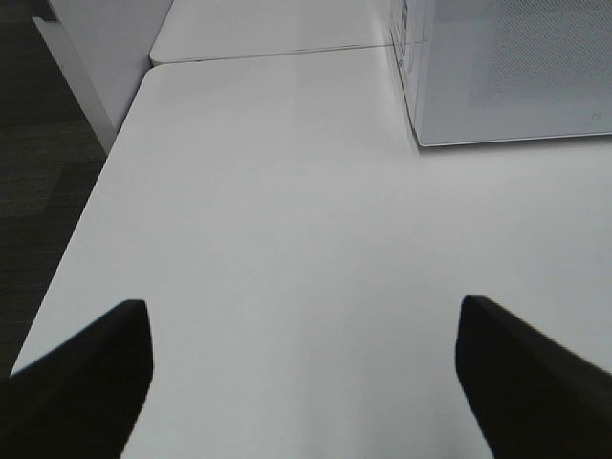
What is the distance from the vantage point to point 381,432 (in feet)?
1.078

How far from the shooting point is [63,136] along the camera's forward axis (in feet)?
5.580

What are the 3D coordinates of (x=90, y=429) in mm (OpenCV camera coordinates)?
(-40, 42, 89)

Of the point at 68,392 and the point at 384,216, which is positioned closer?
the point at 68,392

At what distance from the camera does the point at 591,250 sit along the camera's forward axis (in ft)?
1.330

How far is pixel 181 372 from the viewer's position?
374 mm

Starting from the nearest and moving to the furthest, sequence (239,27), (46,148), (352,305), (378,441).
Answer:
(378,441) < (352,305) < (239,27) < (46,148)

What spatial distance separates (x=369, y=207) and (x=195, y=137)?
0.795ft

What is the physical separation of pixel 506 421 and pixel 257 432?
27.6 centimetres

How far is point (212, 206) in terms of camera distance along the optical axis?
0.495 metres

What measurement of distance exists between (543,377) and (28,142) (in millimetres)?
1927

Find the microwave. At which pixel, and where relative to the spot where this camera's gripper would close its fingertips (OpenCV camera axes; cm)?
(507, 77), offset (18.3, -15.0, 30.8)

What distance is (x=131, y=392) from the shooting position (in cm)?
10.7

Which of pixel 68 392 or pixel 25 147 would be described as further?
pixel 25 147

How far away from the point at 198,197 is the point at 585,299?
37.0 centimetres

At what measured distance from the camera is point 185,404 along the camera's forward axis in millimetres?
356

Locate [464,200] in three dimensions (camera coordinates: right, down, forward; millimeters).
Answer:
(156, -8, 461)

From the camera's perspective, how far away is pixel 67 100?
1.853 metres
